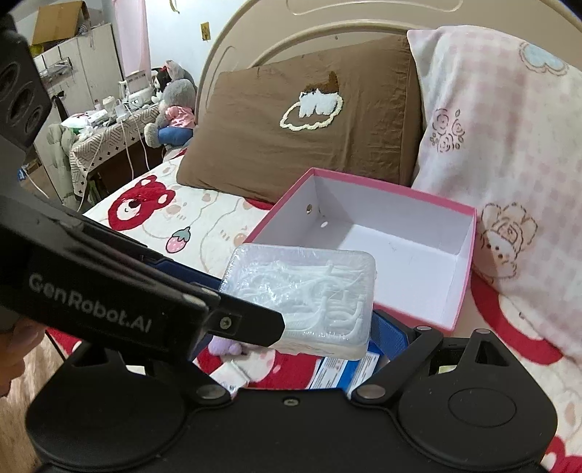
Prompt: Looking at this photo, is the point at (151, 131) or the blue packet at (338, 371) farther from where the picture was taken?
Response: Probably the point at (151, 131).

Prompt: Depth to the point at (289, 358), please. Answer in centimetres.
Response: Roughly 35.0 cm from the viewpoint.

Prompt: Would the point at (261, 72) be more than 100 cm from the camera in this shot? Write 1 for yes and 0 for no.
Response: 0

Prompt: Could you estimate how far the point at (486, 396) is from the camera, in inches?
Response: The camera is 1.8 in from the point at (486, 396).

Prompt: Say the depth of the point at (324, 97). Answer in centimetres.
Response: The depth is 43.2 cm.

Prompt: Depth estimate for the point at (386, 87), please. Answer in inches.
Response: Somewhere near 14.2 in.

